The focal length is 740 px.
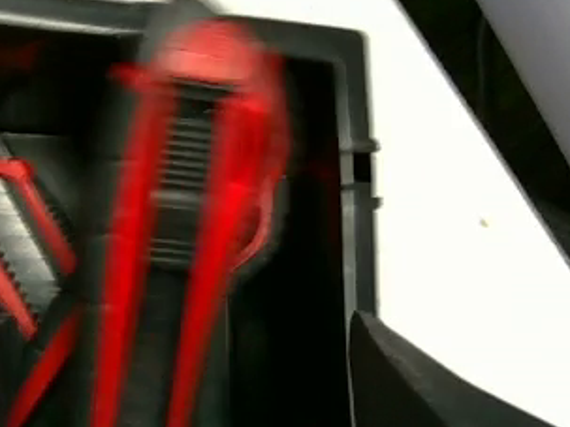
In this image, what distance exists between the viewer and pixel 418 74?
11.22 inches

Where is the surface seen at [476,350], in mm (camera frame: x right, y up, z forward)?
(70, -51, 276)

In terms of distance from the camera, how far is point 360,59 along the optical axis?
0.598 feet

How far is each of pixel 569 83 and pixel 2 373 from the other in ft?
0.816

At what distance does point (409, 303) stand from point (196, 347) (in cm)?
12.1

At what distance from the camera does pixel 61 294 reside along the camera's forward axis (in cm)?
19.0

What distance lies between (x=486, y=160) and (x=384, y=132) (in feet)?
0.146

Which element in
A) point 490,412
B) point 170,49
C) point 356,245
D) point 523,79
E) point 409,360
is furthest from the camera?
point 523,79

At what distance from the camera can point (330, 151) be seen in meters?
0.178

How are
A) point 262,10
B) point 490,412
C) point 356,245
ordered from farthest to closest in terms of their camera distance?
point 262,10 → point 356,245 → point 490,412

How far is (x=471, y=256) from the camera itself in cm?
28.2

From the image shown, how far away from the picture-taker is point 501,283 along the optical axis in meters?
0.285

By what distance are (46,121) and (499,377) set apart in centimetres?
18.5

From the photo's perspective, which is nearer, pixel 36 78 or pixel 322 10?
pixel 36 78

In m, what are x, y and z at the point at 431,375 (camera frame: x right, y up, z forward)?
(0.022, -0.024, 0.112)

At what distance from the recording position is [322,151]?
180 millimetres

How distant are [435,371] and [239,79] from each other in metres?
0.072

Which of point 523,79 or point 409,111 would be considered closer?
point 409,111

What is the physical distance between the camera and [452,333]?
0.273 metres

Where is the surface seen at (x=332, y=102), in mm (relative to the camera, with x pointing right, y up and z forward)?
(11, 26, 178)

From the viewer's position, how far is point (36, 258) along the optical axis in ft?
0.652

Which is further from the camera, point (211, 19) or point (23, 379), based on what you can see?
point (23, 379)
